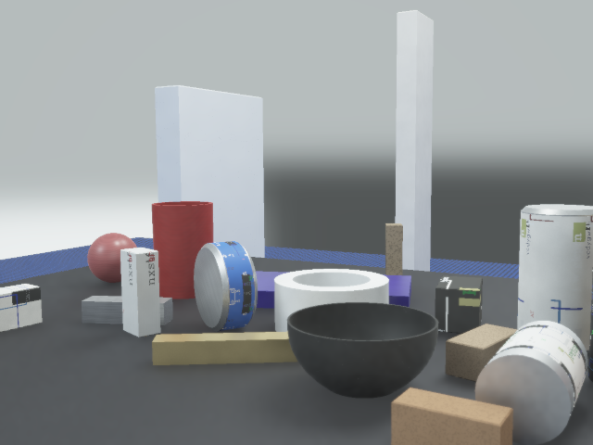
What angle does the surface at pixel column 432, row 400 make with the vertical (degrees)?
About 90°.

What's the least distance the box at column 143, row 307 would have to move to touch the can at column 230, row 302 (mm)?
About 43 mm.

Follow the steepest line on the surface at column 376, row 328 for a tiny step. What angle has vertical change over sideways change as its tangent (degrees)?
About 70°.

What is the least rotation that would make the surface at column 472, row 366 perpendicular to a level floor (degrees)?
About 0°.

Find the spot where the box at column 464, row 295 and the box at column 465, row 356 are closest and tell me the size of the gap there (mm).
About 59 mm.

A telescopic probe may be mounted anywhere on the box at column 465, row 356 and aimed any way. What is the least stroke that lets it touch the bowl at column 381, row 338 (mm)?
About 18 mm.

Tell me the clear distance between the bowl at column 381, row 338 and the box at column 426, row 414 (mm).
About 27 mm.

